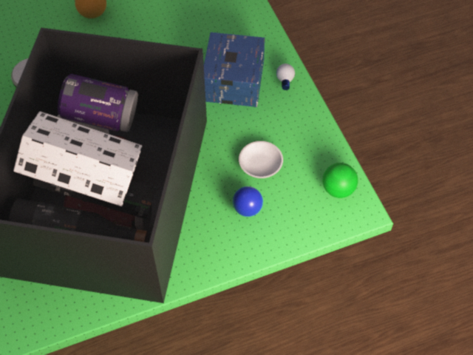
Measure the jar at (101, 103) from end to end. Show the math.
Real size ≈ 13.0 cm
Edges: (60, 94), (134, 112)
Apparent size = √((134 - 60)² + (112 - 94)²) = 76 px
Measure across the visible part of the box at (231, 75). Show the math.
Real size ≈ 14.1 cm
Edges: (229, 103), (236, 35)
Apparent size = √((236 - 229)² + (103 - 35)²) = 68 px
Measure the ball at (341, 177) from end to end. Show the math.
Real size ≈ 6.4 cm
Edges: (327, 192), (352, 168)
Apparent size = √((352 - 327)² + (192 - 168)²) = 35 px
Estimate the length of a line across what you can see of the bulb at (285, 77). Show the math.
Real size ≈ 5.5 cm
Edges: (285, 63), (285, 89)
Apparent size = 89 - 63 = 26 px
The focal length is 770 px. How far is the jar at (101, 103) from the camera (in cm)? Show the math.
Depth = focal length × real size / apparent size = 770 × 13.0 / 76 = 131.7 cm
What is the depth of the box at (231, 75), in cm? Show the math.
Depth = focal length × real size / apparent size = 770 × 14.1 / 68 = 159.7 cm
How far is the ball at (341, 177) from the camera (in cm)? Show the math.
Depth = focal length × real size / apparent size = 770 × 6.4 / 35 = 140.8 cm
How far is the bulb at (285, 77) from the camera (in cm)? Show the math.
Depth = focal length × real size / apparent size = 770 × 5.5 / 26 = 162.9 cm
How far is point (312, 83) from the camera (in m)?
1.62
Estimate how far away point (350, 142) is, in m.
2.47
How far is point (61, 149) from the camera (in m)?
1.21
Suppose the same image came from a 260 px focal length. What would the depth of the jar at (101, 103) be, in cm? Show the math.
Depth = focal length × real size / apparent size = 260 × 13.0 / 76 = 44.5 cm
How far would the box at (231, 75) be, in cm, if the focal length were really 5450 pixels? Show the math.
Depth = focal length × real size / apparent size = 5450 × 14.1 / 68 = 1130.1 cm
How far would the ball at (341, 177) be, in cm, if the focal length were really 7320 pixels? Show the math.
Depth = focal length × real size / apparent size = 7320 × 6.4 / 35 = 1338.5 cm
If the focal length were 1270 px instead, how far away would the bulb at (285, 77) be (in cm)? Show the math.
Depth = focal length × real size / apparent size = 1270 × 5.5 / 26 = 268.7 cm
